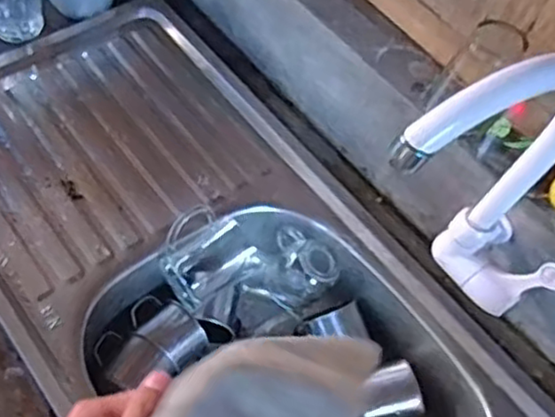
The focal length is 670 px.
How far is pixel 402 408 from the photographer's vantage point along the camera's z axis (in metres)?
0.714

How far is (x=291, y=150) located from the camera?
2.709 feet

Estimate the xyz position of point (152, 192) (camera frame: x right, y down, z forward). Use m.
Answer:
(-0.141, -0.018, 0.742)

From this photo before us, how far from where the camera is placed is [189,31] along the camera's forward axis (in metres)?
0.911

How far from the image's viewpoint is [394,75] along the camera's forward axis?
0.761m

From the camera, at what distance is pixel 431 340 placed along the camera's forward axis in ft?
2.423

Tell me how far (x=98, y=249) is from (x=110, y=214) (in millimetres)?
47

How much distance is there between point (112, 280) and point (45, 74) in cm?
31.1

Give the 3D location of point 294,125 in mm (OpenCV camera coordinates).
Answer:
(16, -100, 861)

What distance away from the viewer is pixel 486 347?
2.371 feet

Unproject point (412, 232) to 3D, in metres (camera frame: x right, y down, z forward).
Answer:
(0.144, 0.029, 0.791)

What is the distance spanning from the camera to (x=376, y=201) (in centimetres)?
80.4

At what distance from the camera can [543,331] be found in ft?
2.357

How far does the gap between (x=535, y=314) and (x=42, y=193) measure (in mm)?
526

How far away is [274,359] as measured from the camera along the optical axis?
1.135 ft
